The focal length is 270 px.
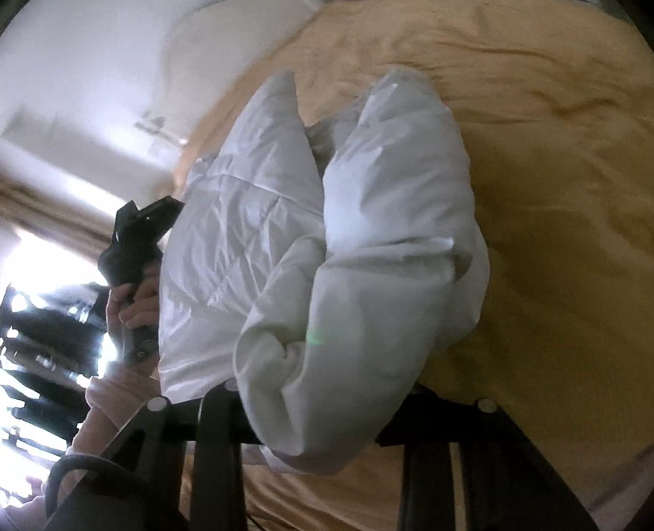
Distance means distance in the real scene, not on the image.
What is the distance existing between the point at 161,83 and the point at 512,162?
2.15 meters

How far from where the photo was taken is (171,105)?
57.75 inches

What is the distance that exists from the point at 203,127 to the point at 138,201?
90.8cm

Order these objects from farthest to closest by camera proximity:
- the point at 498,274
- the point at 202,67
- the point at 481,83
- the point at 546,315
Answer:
the point at 202,67 > the point at 481,83 > the point at 498,274 > the point at 546,315

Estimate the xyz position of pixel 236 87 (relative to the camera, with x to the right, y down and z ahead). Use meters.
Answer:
(-0.588, -1.183, 1.403)

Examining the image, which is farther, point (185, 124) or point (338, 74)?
point (185, 124)

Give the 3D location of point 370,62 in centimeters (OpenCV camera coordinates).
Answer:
(9.3, -42.0, 42.9)

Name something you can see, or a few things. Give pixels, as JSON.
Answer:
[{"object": "tan cover", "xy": [560, 179]}, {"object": "bright window", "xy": [27, 329]}]

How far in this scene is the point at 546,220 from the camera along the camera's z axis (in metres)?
0.15

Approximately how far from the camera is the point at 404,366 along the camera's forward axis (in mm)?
67

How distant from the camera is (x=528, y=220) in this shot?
16.7 cm

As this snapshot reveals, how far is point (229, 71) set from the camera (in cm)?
139.7

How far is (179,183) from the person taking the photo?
1.57m

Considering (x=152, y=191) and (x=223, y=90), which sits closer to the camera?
(x=223, y=90)

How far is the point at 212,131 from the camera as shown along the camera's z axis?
1441 mm

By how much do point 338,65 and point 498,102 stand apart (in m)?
0.48

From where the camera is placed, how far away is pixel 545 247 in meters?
0.15

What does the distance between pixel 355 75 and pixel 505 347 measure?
0.55m
